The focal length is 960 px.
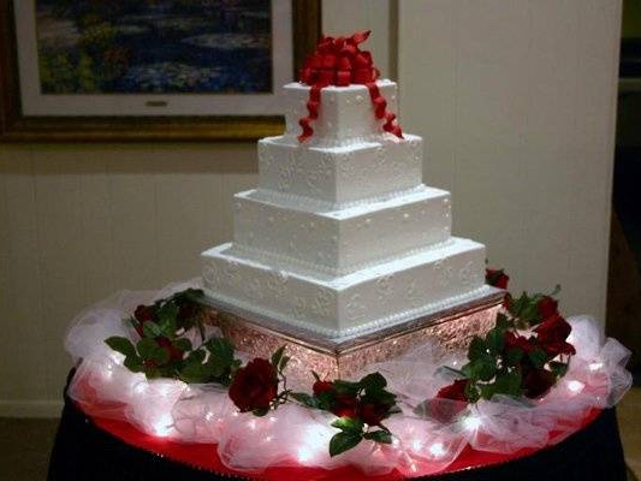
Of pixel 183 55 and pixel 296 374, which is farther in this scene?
pixel 183 55

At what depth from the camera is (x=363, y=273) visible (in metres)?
2.29

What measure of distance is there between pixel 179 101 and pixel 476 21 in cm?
121

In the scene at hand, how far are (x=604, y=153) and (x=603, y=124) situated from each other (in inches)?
4.5

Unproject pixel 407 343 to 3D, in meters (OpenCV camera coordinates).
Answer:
(0.21, 0.25, 2.31)

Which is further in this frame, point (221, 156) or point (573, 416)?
point (221, 156)

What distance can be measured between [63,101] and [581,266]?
2.20 meters

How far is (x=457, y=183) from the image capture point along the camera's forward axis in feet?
12.7

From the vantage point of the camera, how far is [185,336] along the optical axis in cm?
253

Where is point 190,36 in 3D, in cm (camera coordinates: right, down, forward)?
(-51, -80, 379)

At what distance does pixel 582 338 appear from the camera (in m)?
2.51

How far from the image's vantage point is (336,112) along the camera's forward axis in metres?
2.32

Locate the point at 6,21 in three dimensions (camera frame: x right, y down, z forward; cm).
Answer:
(-122, -86, 377)

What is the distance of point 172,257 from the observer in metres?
4.04

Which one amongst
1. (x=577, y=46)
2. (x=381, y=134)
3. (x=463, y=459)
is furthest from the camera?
(x=577, y=46)

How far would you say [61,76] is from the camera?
3847 millimetres

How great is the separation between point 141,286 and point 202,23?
1.13m

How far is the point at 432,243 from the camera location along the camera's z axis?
250 centimetres

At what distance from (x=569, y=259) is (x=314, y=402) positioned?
2.17 m

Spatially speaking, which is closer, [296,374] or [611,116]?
[296,374]

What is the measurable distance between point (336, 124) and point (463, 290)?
567 mm

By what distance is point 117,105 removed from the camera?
3870 mm

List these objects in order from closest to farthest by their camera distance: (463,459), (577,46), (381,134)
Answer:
(463,459) < (381,134) < (577,46)
